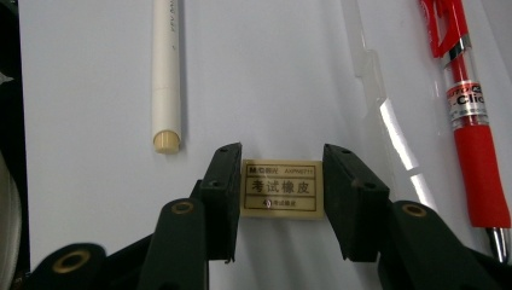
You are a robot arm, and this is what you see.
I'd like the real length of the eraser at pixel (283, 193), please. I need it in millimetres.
around 26 millimetres

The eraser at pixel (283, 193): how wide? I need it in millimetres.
Looks like 18 millimetres.

